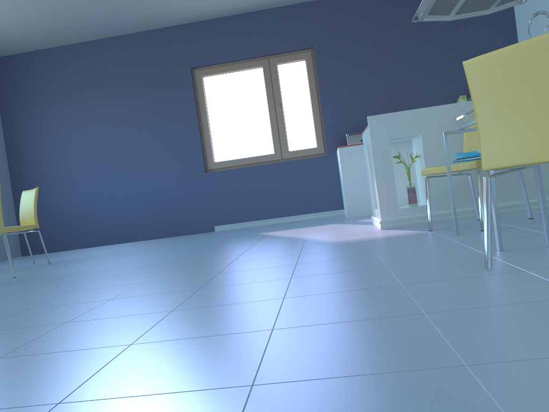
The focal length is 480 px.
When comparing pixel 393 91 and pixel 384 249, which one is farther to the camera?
pixel 393 91

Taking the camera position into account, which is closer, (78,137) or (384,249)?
(384,249)

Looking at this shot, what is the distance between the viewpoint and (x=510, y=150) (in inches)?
59.7

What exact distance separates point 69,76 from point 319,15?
312 cm

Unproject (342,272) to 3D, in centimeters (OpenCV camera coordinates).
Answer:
(27, 27, 191)

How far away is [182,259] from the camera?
3.19 metres

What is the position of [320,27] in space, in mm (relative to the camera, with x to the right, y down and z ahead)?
(528, -2060, 5510)

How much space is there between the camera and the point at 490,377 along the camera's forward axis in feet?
2.60

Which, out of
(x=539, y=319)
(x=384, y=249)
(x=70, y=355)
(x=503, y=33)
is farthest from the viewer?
(x=503, y=33)

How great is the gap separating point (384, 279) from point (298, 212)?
12.9ft

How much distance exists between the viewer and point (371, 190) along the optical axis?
3.78 meters

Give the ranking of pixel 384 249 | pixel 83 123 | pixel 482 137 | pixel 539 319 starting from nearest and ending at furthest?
pixel 539 319 < pixel 482 137 < pixel 384 249 < pixel 83 123

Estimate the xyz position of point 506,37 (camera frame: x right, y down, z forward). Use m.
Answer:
(2.58, -1.87, 5.30)

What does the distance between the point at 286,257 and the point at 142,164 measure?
146 inches

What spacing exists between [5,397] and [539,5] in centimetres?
544

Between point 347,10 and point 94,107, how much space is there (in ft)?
10.6

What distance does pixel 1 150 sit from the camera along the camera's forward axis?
5.88m

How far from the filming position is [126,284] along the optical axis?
2.41m

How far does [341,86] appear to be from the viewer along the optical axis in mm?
5508

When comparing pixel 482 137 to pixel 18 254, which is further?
pixel 18 254

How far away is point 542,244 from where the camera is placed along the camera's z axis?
1922mm

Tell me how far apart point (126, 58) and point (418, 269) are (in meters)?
5.04

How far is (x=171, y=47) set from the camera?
570 cm
